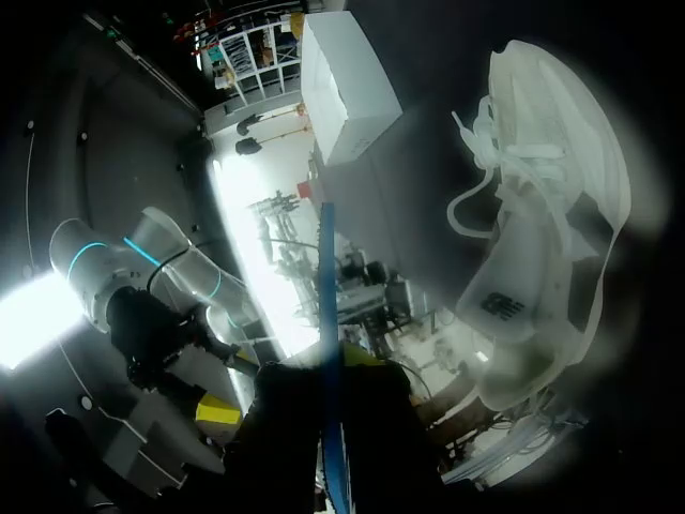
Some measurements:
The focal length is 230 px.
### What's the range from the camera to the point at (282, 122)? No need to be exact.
Approximately 3.9 metres.

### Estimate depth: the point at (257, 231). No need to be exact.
1.7 metres from the camera.

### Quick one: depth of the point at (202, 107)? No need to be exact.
It's roughly 3.6 metres from the lens.

